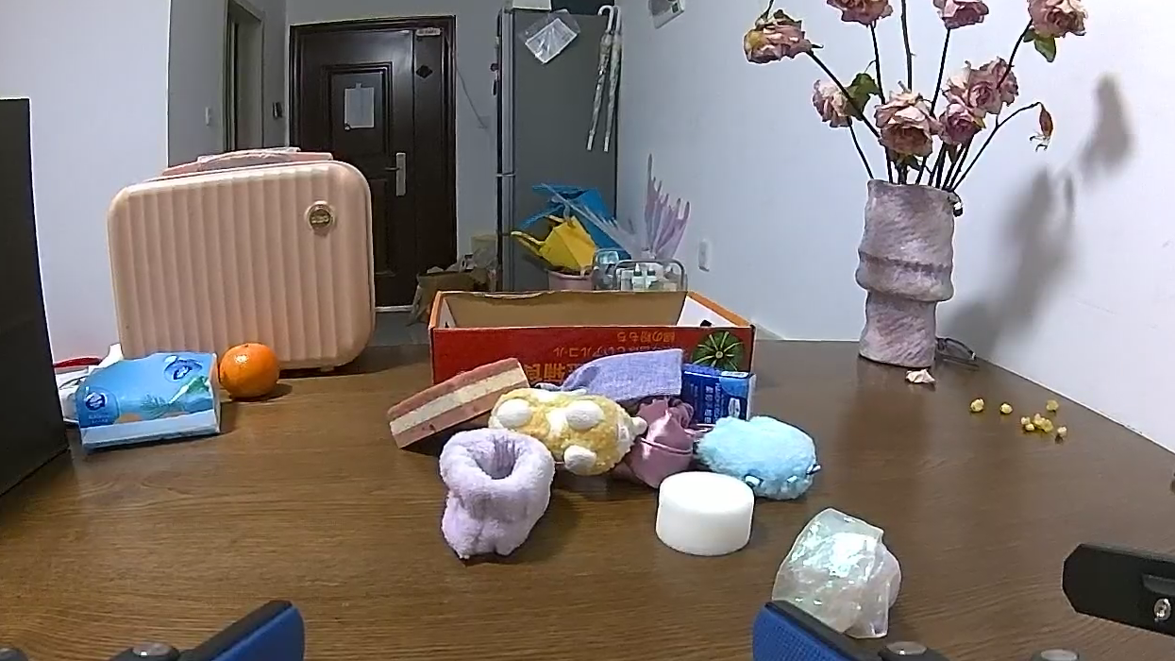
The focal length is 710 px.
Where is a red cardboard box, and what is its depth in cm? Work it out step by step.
Location: (552, 331)
Edges: (429, 337), (754, 337)
Size in the image = 754 − 429 = 325 px
True size ≈ 32.8 cm
Depth = focal length × true size ÷ size in the image = 710 × 32.8 ÷ 325 = 71.7 cm
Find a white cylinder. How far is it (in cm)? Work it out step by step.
Location: (704, 516)
Edges: (658, 509), (751, 519)
Size in the image = √((751 − 658)² + (519 − 509)²) = 94 px
True size ≈ 5.8 cm
Depth = focal length × true size ÷ size in the image = 710 × 5.8 ÷ 94 = 43.8 cm
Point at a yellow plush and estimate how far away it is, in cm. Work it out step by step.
Location: (589, 434)
Edges: (512, 391), (624, 455)
Size in the image = √((624 − 512)² + (455 − 391)²) = 129 px
True size ≈ 9.0 cm
Depth = focal length × true size ÷ size in the image = 710 × 9.0 ÷ 129 = 49.5 cm
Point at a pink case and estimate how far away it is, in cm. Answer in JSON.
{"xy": [222, 260], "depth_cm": 70.7}
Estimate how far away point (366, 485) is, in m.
0.51
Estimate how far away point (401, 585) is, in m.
0.38
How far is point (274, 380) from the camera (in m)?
0.71
